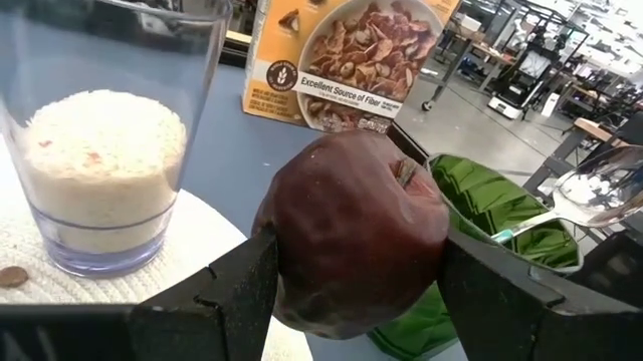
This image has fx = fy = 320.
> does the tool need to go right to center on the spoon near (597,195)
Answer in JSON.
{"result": true}
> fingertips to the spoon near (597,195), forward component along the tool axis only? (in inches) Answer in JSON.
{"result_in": 2.2}
